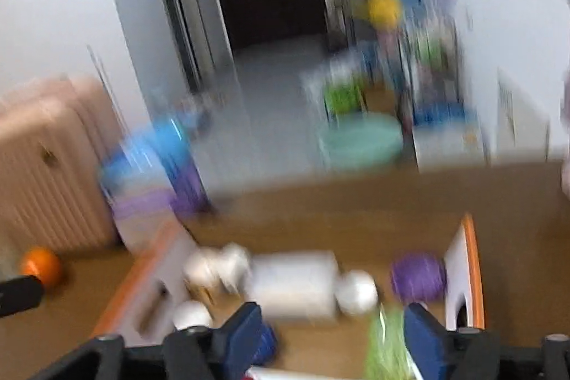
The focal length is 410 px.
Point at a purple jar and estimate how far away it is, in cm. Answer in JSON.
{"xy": [418, 277], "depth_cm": 40.1}
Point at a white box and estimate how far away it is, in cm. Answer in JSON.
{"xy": [294, 285], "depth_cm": 38.9}
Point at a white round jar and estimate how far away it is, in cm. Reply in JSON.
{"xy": [358, 292], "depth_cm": 40.3}
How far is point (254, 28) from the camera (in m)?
4.221
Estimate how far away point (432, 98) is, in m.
1.960
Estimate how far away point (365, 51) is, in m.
2.704
